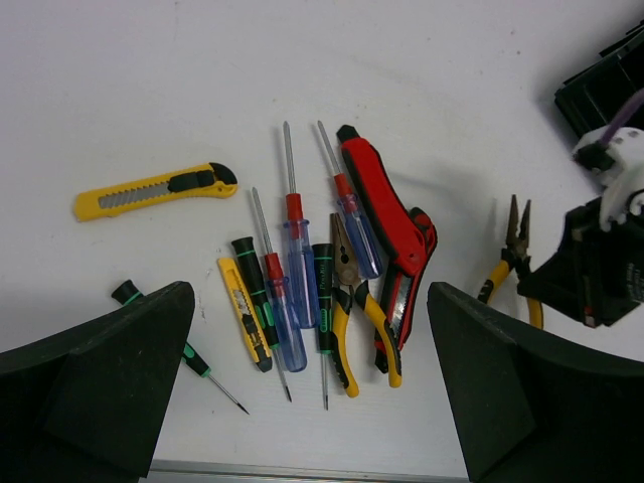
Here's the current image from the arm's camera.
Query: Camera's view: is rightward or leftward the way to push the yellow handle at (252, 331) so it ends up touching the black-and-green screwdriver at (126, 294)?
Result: leftward
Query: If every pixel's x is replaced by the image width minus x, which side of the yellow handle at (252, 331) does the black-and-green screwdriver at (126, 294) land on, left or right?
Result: right
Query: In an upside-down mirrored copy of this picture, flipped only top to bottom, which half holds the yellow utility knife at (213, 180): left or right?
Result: left
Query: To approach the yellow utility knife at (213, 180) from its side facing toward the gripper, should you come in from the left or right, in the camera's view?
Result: right
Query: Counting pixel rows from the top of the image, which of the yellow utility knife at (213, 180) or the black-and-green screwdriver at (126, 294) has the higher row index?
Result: the black-and-green screwdriver
